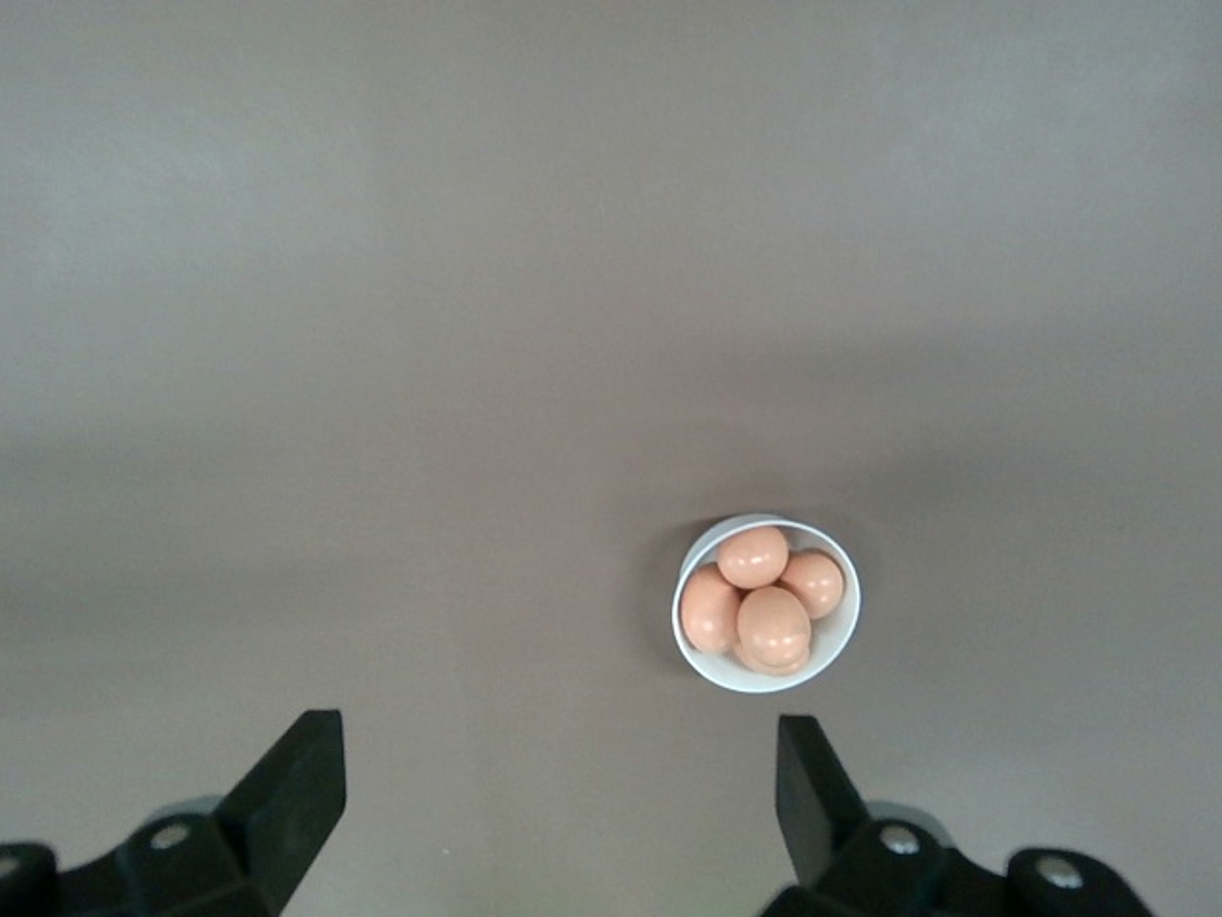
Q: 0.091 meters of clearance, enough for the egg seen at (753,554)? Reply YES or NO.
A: YES
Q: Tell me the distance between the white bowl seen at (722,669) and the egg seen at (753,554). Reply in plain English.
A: I'd say 0.082 meters.
